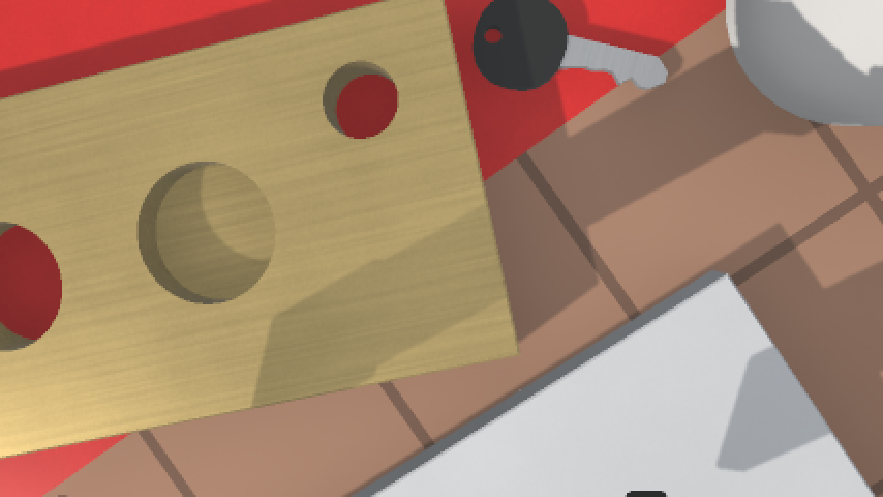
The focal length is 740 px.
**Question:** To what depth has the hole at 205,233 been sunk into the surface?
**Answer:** 1.0 cm

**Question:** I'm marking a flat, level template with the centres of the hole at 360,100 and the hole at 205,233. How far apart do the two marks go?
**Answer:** 4.6 cm

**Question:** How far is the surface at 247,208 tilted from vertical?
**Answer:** 90°

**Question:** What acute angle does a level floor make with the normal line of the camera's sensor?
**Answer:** 86°

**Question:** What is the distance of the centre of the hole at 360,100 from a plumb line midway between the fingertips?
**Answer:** 8.8 cm

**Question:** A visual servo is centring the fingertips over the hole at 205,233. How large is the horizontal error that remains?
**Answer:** 6.9 cm

